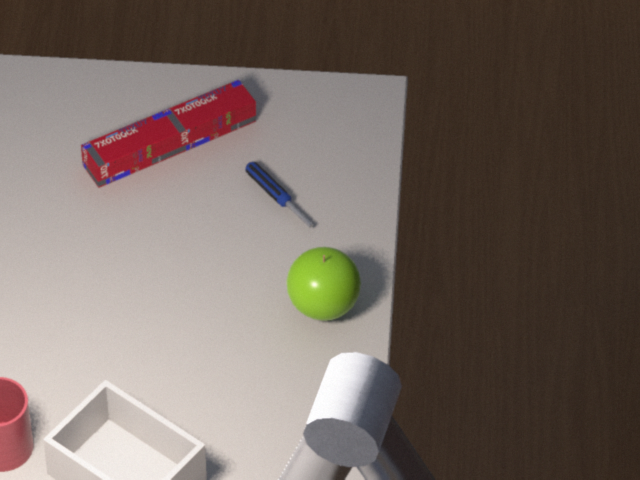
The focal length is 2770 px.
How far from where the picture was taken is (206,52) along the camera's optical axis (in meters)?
4.64

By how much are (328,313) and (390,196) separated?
0.22m

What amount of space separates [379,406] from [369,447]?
0.04 metres

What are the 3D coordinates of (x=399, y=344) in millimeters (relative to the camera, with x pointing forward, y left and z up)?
(4241, -122, -160)

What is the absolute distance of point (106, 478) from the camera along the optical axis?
287.6cm

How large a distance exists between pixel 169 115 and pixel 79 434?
46.0 centimetres

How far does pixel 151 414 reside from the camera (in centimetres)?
292.9

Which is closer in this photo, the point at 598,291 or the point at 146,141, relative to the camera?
the point at 146,141

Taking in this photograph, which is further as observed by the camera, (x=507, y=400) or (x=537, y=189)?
(x=537, y=189)

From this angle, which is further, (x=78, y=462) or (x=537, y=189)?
(x=537, y=189)

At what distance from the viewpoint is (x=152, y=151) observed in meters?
3.22

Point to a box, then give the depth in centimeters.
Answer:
(168, 133), 322.3 centimeters

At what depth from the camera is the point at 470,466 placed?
4094 mm

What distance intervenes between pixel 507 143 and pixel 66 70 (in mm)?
1322

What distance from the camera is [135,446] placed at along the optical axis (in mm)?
2976

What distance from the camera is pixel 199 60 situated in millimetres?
4625

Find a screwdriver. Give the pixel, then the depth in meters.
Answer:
(274,189), 3.195 meters

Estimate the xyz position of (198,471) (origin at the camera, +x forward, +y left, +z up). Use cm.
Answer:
(292.5, 12.8, -24.4)

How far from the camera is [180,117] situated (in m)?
3.24
